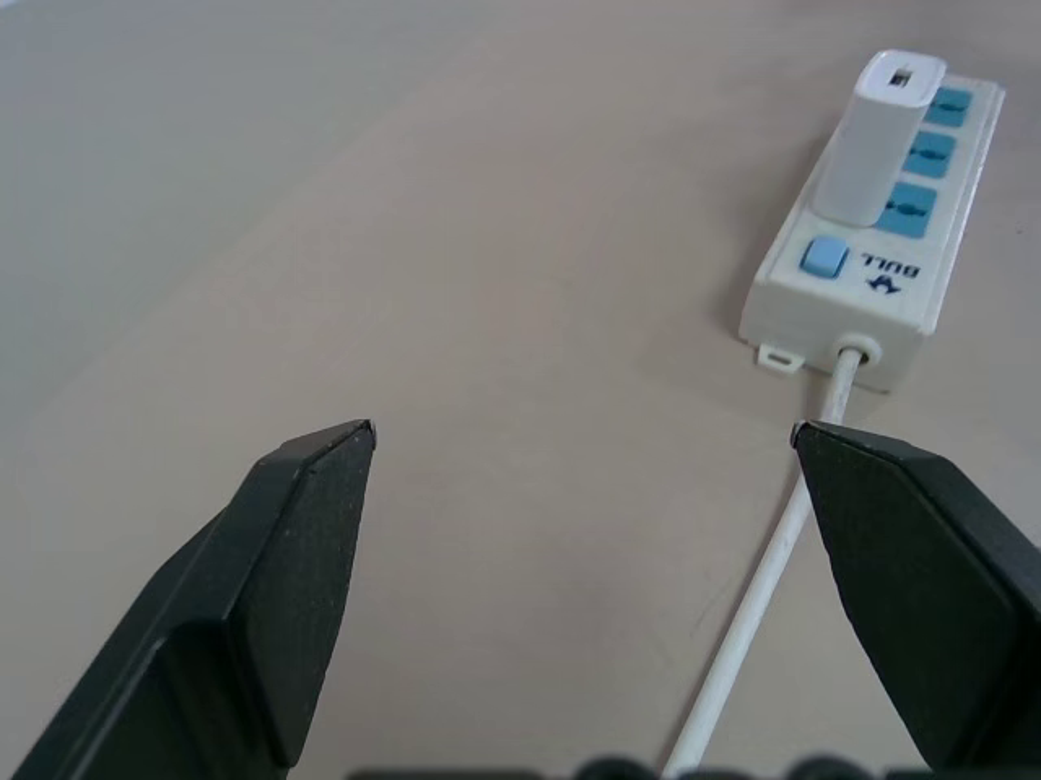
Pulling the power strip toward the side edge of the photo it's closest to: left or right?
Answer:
Right.
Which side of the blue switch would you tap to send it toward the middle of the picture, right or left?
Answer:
Right.
